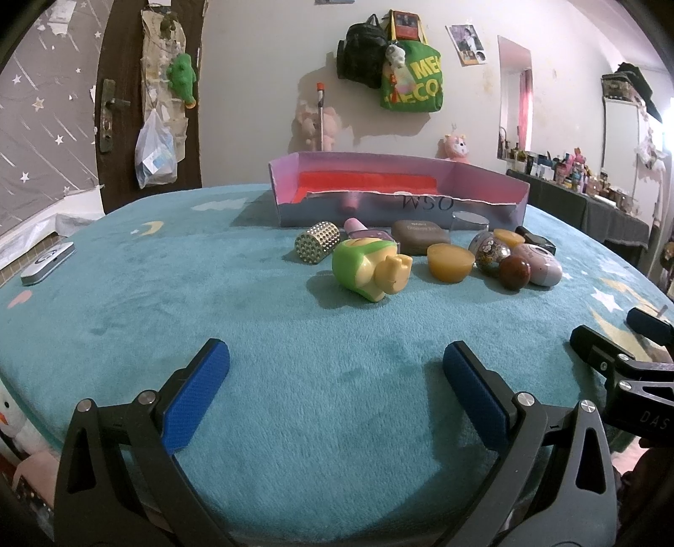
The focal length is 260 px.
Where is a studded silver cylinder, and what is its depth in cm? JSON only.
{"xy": [314, 244], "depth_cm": 19.0}
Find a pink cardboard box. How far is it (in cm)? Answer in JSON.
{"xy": [459, 187], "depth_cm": 44.0}
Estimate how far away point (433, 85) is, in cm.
95.4
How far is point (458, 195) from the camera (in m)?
0.449
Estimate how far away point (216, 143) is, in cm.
121.0
